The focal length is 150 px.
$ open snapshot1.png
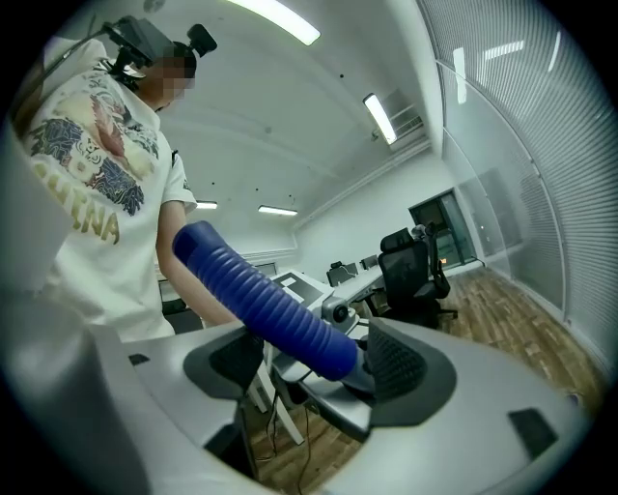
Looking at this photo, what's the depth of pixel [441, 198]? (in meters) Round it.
roughly 2.7 m
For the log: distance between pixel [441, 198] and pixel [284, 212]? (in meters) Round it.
roughly 4.0 m
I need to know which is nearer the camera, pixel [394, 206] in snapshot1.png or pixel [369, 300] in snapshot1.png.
pixel [369, 300] in snapshot1.png
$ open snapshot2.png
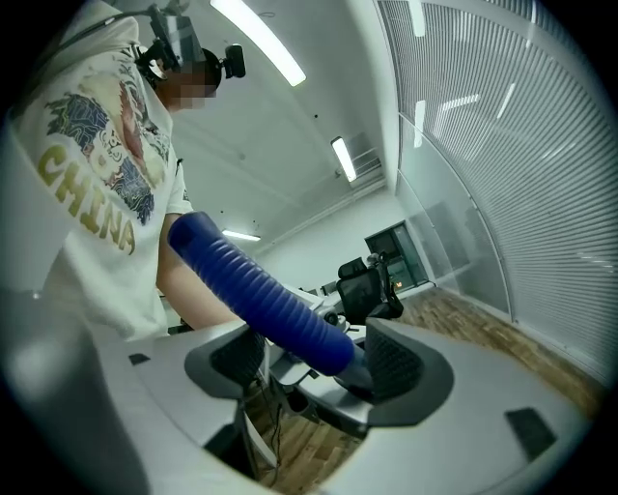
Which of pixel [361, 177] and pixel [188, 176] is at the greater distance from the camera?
pixel [361, 177]
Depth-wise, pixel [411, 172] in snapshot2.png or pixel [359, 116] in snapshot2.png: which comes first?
pixel [411, 172] in snapshot2.png
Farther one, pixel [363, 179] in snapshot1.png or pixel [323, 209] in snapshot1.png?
pixel [323, 209] in snapshot1.png
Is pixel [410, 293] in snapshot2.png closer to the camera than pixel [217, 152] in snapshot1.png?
no
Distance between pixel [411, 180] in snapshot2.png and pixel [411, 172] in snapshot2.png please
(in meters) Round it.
roughly 0.2 m
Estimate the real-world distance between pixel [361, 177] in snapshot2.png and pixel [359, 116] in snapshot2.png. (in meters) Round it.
roughly 1.4 m
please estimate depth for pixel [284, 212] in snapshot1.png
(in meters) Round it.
roughly 3.8 m
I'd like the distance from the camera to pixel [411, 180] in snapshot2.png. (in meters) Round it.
roughly 2.0 m
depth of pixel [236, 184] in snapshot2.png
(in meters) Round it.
roughly 2.8 m
